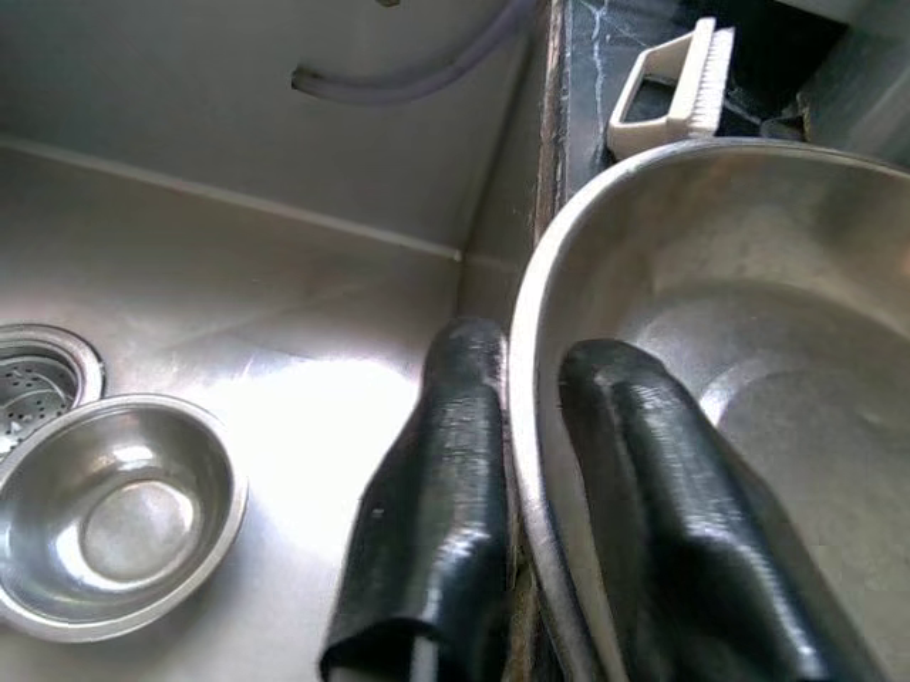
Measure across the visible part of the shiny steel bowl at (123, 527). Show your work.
True span ≈ 12.6 cm
Opposite edges: (123, 397), (123, 632)
Span in the image = 632 − 397 = 235 px
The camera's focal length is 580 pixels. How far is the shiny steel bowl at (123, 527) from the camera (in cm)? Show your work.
Distance = focal length × true span / span in the image = 580 × 12.6 / 235 = 31.1 cm
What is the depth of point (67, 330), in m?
0.385
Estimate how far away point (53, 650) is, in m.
0.290
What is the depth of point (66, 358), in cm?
37.4
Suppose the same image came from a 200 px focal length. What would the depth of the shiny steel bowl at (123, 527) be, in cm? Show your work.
Distance = focal length × true span / span in the image = 200 × 12.6 / 235 = 10.7 cm
